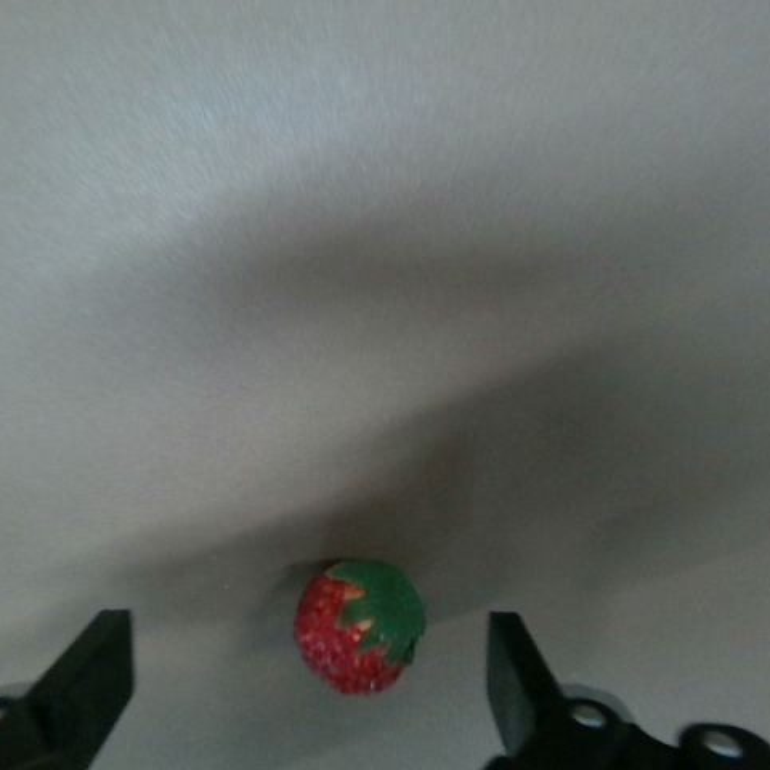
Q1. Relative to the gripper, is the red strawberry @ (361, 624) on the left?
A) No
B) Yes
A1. A

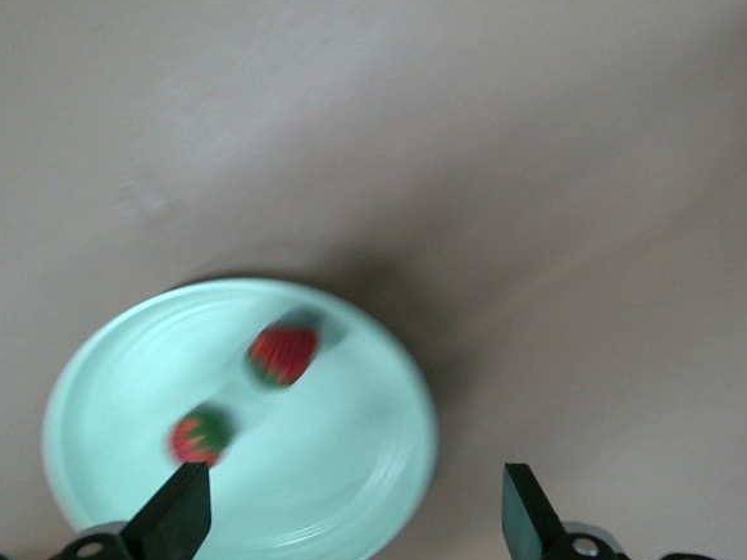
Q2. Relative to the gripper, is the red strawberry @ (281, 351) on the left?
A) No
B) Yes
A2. B

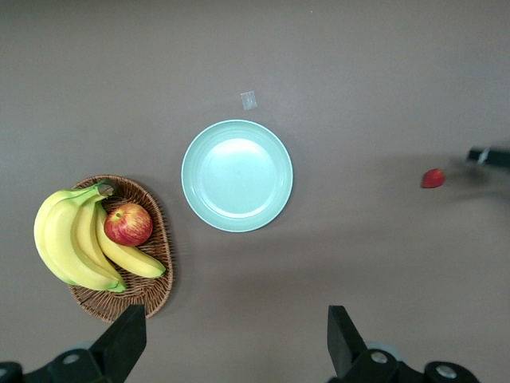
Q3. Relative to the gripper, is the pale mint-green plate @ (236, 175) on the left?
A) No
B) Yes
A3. B

